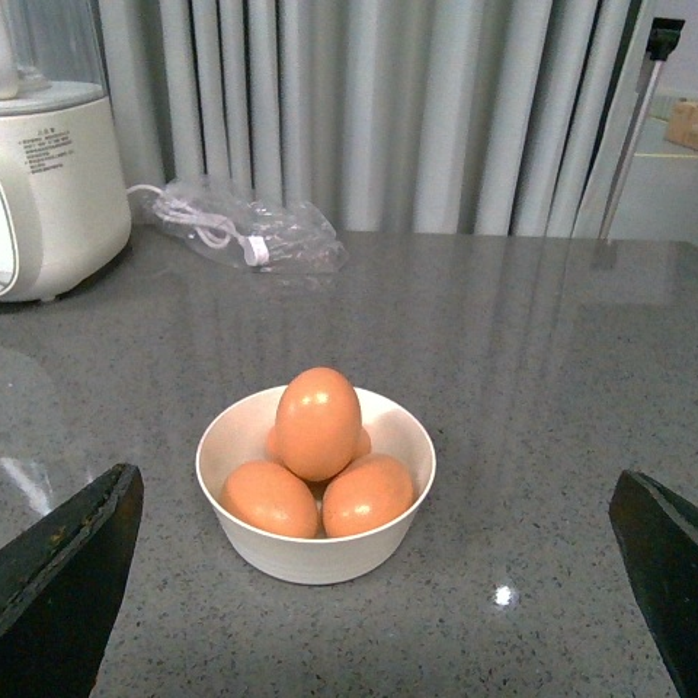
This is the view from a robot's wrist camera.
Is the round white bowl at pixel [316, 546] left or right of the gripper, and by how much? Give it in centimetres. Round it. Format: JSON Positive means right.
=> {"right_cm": -1}
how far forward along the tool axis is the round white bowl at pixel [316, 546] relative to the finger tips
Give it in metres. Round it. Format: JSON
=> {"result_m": 0.10}
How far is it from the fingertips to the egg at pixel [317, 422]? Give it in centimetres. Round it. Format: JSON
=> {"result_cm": 18}
